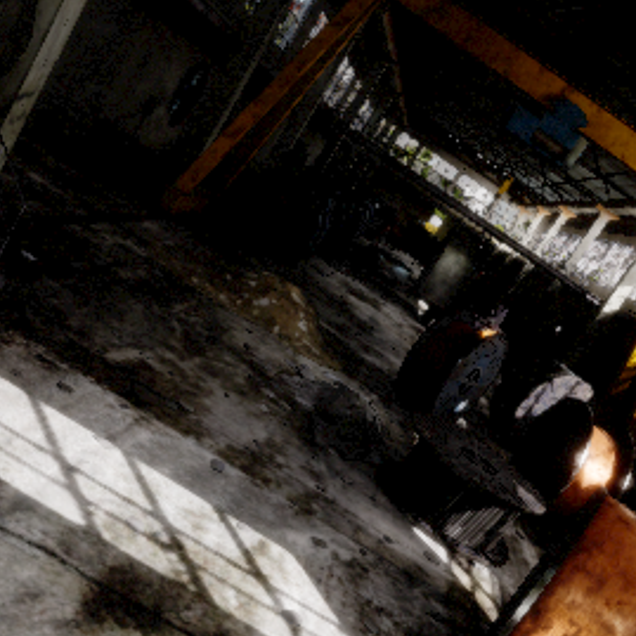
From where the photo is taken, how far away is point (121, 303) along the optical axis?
33.5 ft

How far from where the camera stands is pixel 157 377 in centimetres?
865

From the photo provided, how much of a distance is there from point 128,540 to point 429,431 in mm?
4753

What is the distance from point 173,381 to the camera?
878 cm

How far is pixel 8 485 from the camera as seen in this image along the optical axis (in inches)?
214

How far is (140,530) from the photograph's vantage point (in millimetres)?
5742

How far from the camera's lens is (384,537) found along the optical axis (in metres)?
8.03

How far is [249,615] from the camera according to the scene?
18.0 feet

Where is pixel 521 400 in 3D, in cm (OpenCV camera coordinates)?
(411, 171, 1475)

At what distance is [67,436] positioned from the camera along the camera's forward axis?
6.47 m

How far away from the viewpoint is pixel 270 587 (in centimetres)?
599

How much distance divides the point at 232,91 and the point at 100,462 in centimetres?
1258

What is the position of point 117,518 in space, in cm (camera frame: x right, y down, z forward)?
(-148, 154, 576)

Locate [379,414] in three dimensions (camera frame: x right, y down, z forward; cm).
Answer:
(105, 164, 1232)
